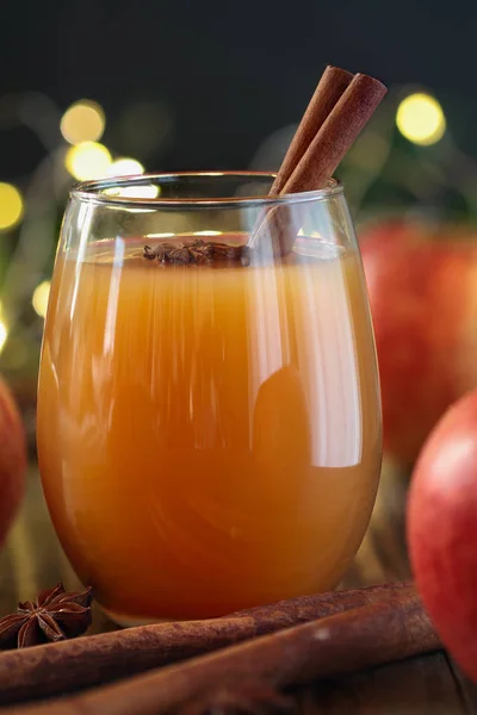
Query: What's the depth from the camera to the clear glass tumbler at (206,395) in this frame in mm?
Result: 403mm.
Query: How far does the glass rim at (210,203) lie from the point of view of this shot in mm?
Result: 402mm.
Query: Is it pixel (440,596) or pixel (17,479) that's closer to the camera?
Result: Pixel (440,596).
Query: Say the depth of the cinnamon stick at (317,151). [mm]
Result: 425mm.
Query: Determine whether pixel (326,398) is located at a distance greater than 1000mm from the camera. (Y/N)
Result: N.
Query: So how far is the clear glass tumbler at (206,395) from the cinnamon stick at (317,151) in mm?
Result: 72mm.
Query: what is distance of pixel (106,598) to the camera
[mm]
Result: 432mm.
